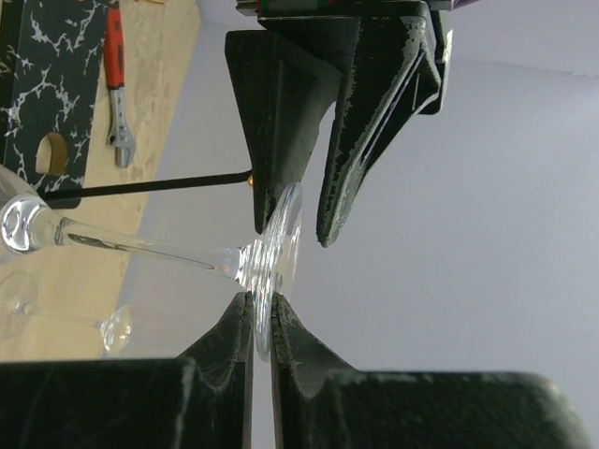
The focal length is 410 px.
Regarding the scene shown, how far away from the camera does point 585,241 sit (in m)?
0.75

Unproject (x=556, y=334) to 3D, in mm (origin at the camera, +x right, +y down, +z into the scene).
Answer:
(425, 183, 700)

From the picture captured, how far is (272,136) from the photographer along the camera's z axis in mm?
156

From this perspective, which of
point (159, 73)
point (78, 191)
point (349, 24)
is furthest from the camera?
point (159, 73)

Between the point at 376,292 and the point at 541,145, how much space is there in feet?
1.42

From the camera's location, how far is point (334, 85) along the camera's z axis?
0.20 meters

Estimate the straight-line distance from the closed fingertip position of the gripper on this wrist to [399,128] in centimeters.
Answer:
10.0

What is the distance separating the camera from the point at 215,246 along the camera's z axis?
730 mm

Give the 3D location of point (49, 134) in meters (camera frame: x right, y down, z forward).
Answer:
(-0.268, -0.097, 0.414)

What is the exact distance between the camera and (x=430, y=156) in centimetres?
79.4

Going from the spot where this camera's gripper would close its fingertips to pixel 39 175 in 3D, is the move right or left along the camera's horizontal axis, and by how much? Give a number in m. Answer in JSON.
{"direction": "left", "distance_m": 0.259}

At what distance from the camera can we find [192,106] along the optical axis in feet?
2.68

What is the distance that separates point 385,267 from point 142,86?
1.677 feet

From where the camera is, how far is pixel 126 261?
70.2cm

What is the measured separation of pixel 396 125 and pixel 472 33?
2.535 feet

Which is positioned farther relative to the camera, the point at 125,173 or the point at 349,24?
the point at 125,173

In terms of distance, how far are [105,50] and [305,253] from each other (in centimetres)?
44.0

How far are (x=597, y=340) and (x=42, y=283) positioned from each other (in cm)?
84.4

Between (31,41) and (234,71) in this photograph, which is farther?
(31,41)

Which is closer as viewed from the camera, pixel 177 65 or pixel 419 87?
pixel 419 87

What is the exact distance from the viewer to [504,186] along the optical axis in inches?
30.64

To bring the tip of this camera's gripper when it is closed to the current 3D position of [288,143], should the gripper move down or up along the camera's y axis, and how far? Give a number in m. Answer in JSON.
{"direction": "up", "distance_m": 0.061}

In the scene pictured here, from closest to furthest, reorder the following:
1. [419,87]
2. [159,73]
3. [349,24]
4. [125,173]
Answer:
[349,24] < [419,87] < [125,173] < [159,73]

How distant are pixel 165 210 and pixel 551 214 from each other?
2.320ft

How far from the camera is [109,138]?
567 millimetres

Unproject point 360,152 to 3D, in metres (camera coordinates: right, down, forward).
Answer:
(0.022, -0.026, 0.148)

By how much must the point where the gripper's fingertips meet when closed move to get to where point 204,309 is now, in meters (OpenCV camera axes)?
(-0.153, 0.119, 0.549)
